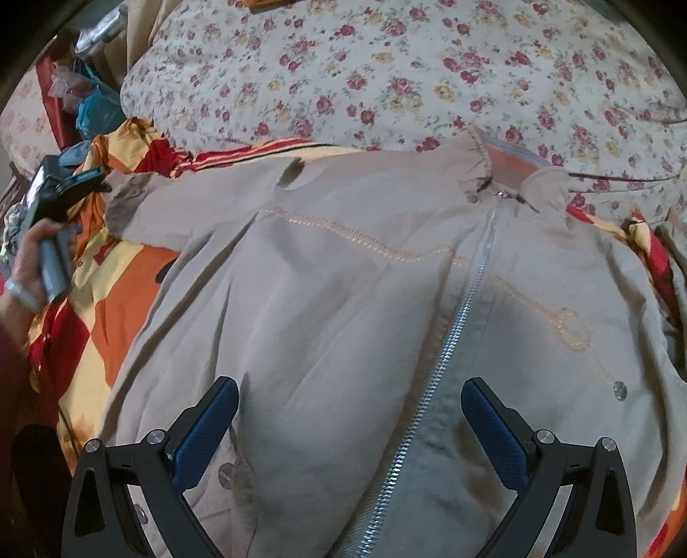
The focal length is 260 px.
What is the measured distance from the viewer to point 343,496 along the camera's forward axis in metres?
0.08

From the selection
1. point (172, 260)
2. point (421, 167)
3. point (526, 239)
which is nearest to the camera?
point (526, 239)

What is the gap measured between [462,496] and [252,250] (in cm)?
18.9

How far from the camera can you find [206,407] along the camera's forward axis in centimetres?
8.3

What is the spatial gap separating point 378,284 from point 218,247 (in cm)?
12.2

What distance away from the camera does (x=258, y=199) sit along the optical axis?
0.23 meters

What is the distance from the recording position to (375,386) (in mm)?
111

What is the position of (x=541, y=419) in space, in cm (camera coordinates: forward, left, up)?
(10.5, -10.6, -6.3)

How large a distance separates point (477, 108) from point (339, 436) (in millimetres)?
370

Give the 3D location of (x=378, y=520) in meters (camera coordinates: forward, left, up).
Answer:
(0.078, -0.013, -0.085)

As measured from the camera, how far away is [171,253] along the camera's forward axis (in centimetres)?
22.9

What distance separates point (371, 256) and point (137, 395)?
0.19 metres

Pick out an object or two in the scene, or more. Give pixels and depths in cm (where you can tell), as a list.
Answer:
- floral bedsheet (387, 65)
- beige zip-up jacket (344, 301): 14.4 cm

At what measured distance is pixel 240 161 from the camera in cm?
35.1

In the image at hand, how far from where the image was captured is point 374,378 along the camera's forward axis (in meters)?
0.11

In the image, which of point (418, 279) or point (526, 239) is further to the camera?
point (526, 239)

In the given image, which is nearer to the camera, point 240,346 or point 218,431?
point 218,431

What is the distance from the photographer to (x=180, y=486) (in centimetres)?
5.2
